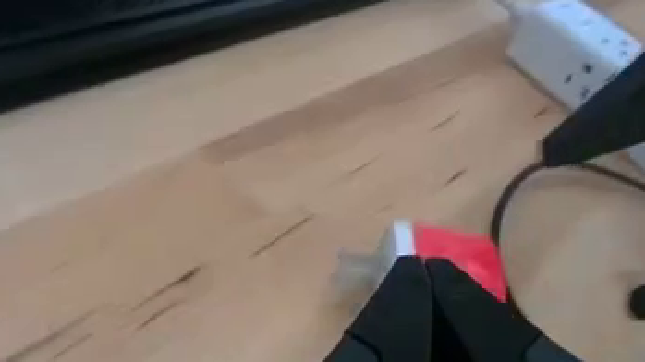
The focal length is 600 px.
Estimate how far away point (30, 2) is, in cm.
52.3
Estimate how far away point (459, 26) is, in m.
0.392
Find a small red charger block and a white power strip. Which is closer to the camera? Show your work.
Small red charger block: pixel (420, 241), depth ~ 20.4 cm
White power strip: pixel (571, 48), depth ~ 34.8 cm
Compare the depths: 20.4 < 34.8
Closer: small red charger block
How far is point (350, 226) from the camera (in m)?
0.243
